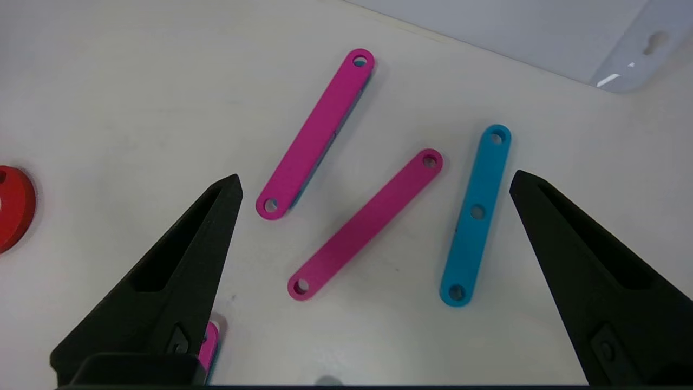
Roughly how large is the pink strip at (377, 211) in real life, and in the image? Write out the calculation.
Actual size ≈ 12.9 cm
Edges: (291, 296), (438, 153)
Size in the image = sqrt((438 - 291)^2 + (296 - 153)^2) = 205 px
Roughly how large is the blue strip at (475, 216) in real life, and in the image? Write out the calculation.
Actual size ≈ 11.8 cm
Edges: (452, 306), (500, 124)
Size in the image = sqrt((500 - 452)^2 + (306 - 124)^2) = 188 px
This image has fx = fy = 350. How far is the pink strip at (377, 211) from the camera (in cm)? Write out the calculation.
Distance from the camera = focal length * actual size / size in the image = 350 * 12.9 / 205 = 22.0 cm
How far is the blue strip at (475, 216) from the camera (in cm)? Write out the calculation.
Distance from the camera = focal length * actual size / size in the image = 350 * 11.8 / 188 = 22.0 cm
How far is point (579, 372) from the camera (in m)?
0.20
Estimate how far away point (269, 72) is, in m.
0.26
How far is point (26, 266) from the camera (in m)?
0.24
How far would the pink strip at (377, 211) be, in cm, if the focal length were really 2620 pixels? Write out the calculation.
Distance from the camera = focal length * actual size / size in the image = 2620 * 12.9 / 205 = 164.9 cm
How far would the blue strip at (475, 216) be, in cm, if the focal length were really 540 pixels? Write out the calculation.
Distance from the camera = focal length * actual size / size in the image = 540 * 11.8 / 188 = 33.9 cm
